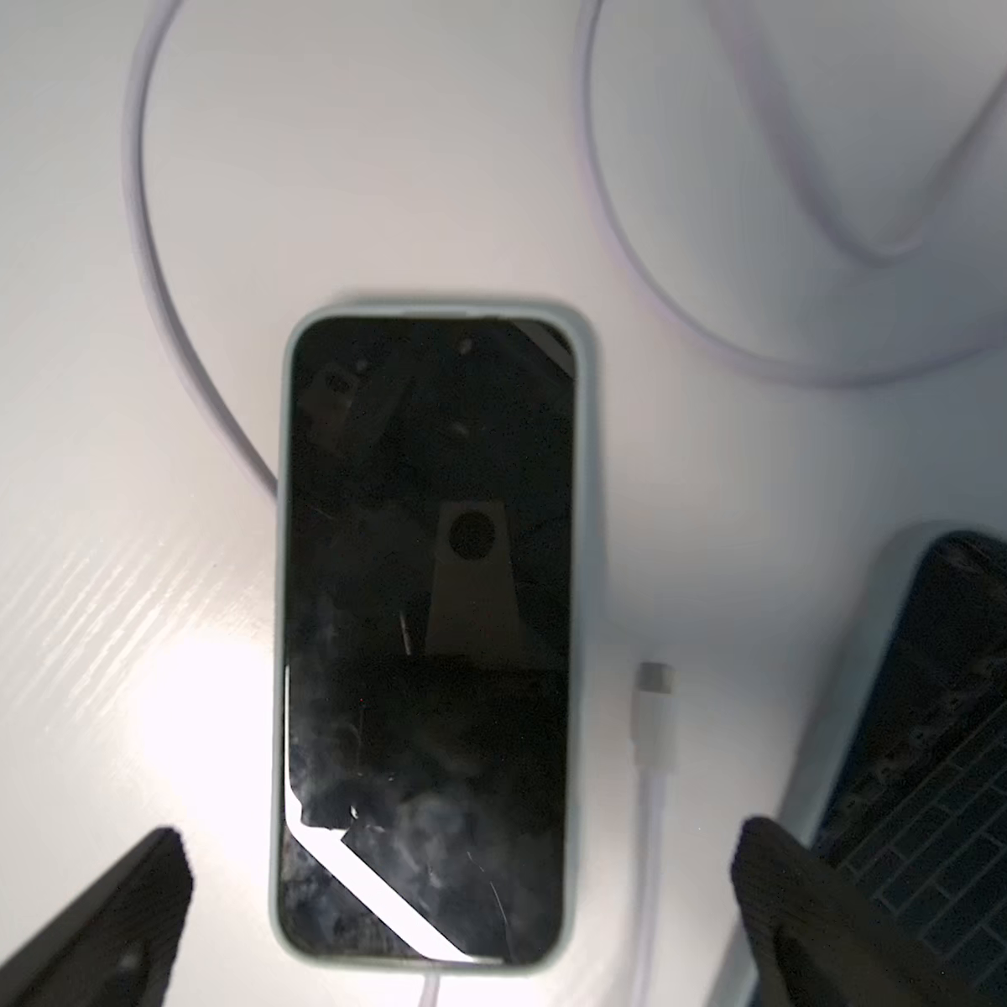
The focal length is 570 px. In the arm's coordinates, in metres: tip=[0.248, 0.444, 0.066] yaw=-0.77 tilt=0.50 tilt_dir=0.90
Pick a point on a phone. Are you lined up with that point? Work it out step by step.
Phone: pixel (427, 637)
Going straight down, the gripper lands at: (453, 739)
Offset right in the image: about -0.007 m
Offset up in the image: about 0.023 m
Image right, in the arm's axes = (cos(yaw), sin(yaw)) = (cos(-0.77), sin(-0.77)) = (0.718, -0.696)
Image up, in the arm's axes = (-sin(yaw), cos(yaw)) = (0.696, 0.718)
Move = offset right * image right + offset up * image up = -0.007 * (0.718, -0.696) + 0.023 * (0.696, 0.718) = (0.011, 0.021) m
Goal = tip + move = (0.248, 0.444) + (0.011, 0.021) = (0.259, 0.465) m
Length of the move = sqrt(0.011^2 + 0.021^2) = 0.024 m
Lined up (within 0.02 m)? 0.024 >= 0.02, so no
